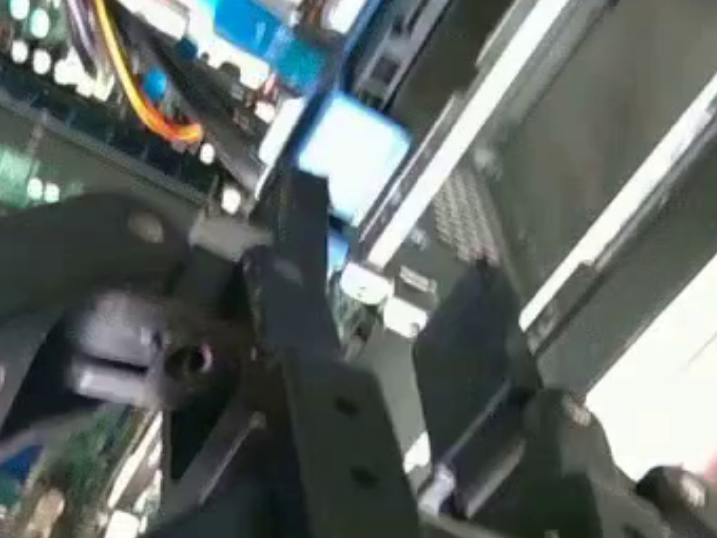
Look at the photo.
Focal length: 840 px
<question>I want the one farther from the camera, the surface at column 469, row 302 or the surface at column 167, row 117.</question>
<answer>The surface at column 167, row 117</answer>
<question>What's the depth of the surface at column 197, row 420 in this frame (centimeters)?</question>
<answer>Roughly 10 centimeters</answer>
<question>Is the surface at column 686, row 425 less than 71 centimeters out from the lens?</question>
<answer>Yes</answer>
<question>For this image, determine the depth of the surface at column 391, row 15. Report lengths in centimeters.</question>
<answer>Roughly 20 centimeters</answer>
